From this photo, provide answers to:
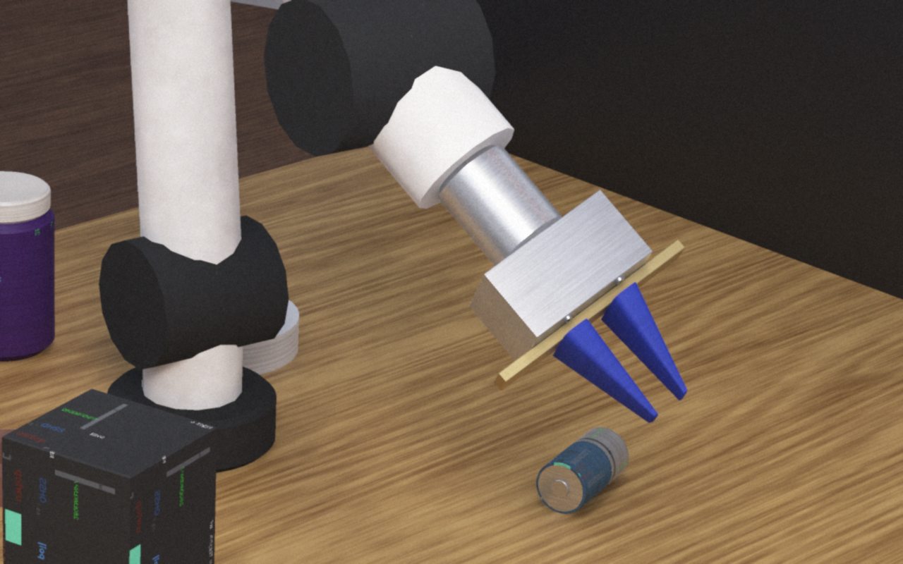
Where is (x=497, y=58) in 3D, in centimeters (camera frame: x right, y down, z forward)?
(3.7, -17.7, 237.1)

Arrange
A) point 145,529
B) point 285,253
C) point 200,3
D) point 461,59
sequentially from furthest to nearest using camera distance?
point 285,253 → point 200,3 → point 461,59 → point 145,529

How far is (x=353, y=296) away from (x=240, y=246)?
11.56 inches

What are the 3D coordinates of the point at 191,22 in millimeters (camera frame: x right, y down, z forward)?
(-152, -152, 1748)

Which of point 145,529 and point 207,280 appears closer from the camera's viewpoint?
point 145,529

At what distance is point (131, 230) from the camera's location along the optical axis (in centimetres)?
219.2

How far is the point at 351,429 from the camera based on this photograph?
1888 mm

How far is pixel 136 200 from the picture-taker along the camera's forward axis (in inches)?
181.39

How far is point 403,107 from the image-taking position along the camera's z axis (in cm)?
147.2

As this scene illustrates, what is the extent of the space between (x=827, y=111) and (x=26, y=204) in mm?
591

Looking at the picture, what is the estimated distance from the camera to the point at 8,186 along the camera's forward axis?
1.945m

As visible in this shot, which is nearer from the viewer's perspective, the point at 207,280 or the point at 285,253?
the point at 207,280

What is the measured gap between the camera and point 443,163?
1467 millimetres

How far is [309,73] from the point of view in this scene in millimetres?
1481

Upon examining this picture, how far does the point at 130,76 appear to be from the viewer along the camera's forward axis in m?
5.168

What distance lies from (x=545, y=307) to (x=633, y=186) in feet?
2.813

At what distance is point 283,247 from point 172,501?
0.782 meters

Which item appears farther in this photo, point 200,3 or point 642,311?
point 200,3

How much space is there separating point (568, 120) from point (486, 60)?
2.744 feet

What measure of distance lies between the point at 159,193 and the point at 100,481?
0.428m

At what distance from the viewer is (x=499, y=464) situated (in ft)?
6.071

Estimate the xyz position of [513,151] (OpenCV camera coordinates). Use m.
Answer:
(0.050, -0.104, 2.383)

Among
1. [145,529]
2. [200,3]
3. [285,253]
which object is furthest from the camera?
[285,253]
